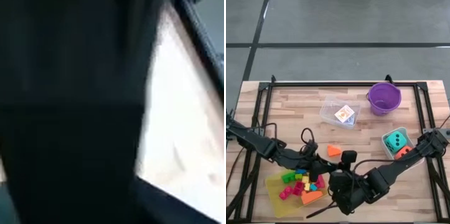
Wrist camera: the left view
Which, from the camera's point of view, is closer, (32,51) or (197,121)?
(32,51)

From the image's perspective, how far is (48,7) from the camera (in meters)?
0.074

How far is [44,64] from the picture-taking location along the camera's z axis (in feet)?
0.246

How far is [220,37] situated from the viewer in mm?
3029

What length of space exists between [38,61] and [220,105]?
0.612 m

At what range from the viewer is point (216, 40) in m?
2.979

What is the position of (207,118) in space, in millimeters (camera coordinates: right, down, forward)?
(118, 8, 632)

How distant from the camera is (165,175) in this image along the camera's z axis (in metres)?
0.521

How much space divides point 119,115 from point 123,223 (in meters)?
0.018

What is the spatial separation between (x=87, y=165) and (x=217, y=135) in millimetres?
565

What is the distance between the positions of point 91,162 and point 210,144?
0.542 m

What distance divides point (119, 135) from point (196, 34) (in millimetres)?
647

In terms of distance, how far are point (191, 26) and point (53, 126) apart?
2.163 ft

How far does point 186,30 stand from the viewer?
2.348 ft

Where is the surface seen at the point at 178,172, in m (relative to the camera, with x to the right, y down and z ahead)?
(0.069, 0.066, 0.536)

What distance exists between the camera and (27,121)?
7.5cm

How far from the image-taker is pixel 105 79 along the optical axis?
0.254ft

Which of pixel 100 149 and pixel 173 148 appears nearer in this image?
pixel 100 149

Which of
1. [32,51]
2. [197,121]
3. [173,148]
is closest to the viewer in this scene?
[32,51]

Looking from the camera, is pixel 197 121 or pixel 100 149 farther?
pixel 197 121

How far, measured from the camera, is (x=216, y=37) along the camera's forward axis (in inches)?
117.70

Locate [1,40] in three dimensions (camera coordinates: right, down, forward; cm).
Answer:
(-1.8, -1.2, 7.3)

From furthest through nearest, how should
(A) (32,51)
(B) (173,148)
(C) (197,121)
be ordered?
(C) (197,121)
(B) (173,148)
(A) (32,51)
